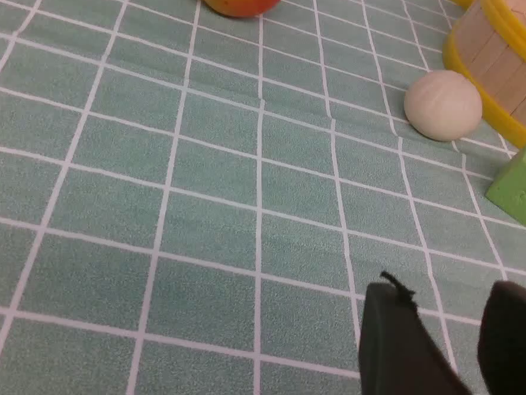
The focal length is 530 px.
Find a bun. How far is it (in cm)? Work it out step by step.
Pixel: (442, 104)
Edges: (424, 76), (462, 136)
Span in the image = sqrt((462 - 424)^2 + (136 - 76)^2) = 71 px
Physical span: about 4.7 cm
Depth = focal length * physical span / span in the image = 530 * 4.7 / 71 = 35.1 cm
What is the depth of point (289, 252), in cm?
25.3
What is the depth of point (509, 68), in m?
0.385
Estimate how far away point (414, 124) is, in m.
0.362
